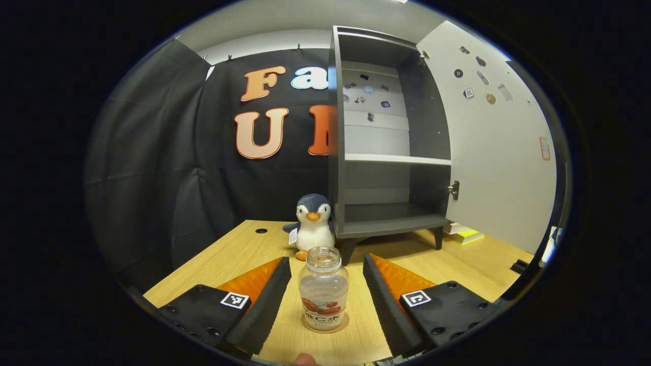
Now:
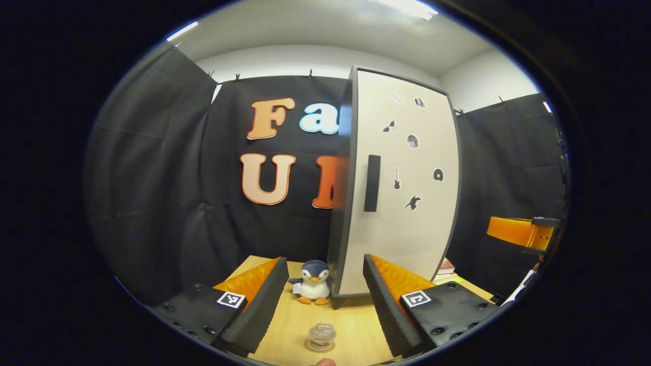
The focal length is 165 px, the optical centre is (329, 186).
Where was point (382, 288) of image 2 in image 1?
on the gripper
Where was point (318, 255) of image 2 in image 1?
hidden
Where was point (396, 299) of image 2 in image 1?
on the gripper
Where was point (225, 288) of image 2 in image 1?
on the gripper
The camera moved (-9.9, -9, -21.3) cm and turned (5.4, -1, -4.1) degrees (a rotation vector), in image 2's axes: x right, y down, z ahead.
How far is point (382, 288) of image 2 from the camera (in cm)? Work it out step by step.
Same point in image 1: it moves with the camera, so can't triangulate
Depth by eye ≈ 8.2 cm
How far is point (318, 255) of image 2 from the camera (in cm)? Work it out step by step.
Same point in image 1: hidden, so can't triangulate
Depth by eye ≈ 98.5 cm
